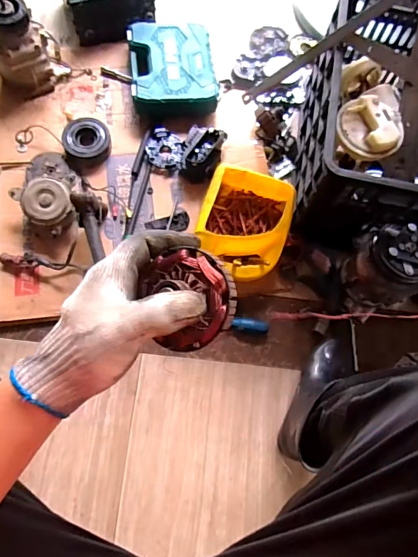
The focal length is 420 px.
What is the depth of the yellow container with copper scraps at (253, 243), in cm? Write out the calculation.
Edges: (266, 174), (235, 280)
True span ≈ 22.9 cm
Span in pixels = √((266 - 235)² + (280 - 174)²) = 110 px
Distance from the camera = focal length × true span / span in pixels = 420 × 22.9 / 110 = 87.4 cm
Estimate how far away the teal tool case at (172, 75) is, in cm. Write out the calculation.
Edges: (172, 24), (172, 115)
True span ≈ 22.2 cm
Span in pixels = 115 - 24 = 91 px
Distance from the camera = focal length × true span / span in pixels = 420 × 22.2 / 91 = 102.5 cm
